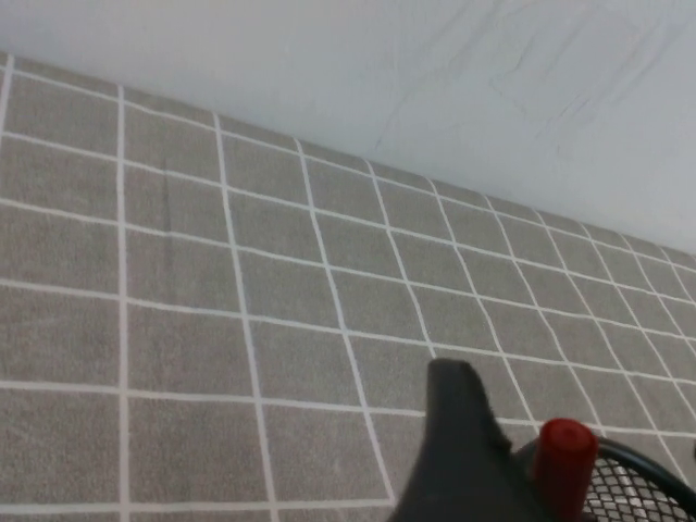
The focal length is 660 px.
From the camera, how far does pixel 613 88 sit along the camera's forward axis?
1.316ft

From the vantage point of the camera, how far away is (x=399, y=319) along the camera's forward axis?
0.319 m

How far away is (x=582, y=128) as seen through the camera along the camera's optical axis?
1.380 ft

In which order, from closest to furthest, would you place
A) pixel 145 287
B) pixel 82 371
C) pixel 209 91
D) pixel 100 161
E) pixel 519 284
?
1. pixel 82 371
2. pixel 145 287
3. pixel 100 161
4. pixel 209 91
5. pixel 519 284

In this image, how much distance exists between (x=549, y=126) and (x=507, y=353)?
6.24 inches

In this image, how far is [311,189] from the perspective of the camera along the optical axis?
1.175 feet

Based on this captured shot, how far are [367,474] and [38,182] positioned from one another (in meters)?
0.174

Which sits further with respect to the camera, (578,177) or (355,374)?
(578,177)

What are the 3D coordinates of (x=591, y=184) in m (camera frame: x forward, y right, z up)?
(0.463, 0.175, 0.060)

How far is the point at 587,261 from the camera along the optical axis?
1.500ft

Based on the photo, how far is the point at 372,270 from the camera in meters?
0.335

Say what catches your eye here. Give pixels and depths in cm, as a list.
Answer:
- red-capped pen (566, 457): 10.4 cm

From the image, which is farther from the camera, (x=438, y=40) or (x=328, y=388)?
(x=438, y=40)

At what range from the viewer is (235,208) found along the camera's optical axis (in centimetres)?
31.7

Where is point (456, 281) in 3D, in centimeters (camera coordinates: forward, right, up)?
(36.5, 6.4, -0.6)

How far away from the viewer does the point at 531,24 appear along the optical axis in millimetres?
354

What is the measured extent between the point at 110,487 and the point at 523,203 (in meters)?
0.351

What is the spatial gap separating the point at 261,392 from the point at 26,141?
0.147 meters
